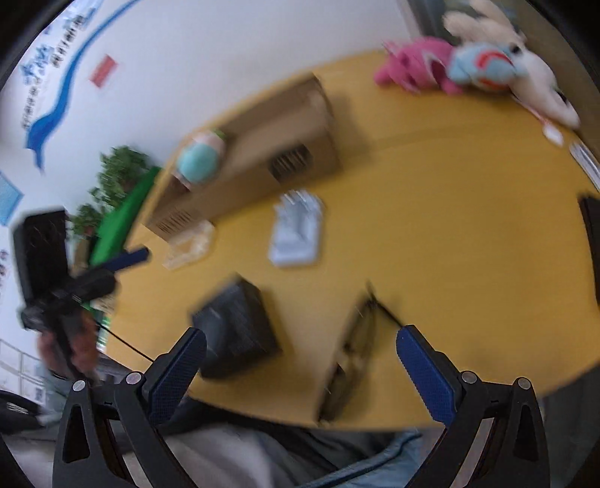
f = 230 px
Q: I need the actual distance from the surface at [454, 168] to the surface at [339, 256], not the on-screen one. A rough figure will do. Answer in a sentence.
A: Measured in 3D, the distance from the surface at [454, 168] to the surface at [339, 256] is 21cm.
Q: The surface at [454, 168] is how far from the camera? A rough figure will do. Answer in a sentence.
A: The distance from the camera to the surface at [454, 168] comes out to 25cm.
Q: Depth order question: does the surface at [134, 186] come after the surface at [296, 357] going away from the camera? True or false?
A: true
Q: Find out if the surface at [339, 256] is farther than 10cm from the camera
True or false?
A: true
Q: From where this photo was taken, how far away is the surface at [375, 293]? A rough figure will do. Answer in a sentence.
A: The depth of the surface at [375, 293] is 23cm.
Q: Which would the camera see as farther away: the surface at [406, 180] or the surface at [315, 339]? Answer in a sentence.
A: Of the surface at [406, 180] and the surface at [315, 339], the one farther from the camera is the surface at [406, 180].
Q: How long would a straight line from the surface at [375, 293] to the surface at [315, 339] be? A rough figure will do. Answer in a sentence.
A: Measured point to point, the surface at [375, 293] and the surface at [315, 339] are 8cm apart.
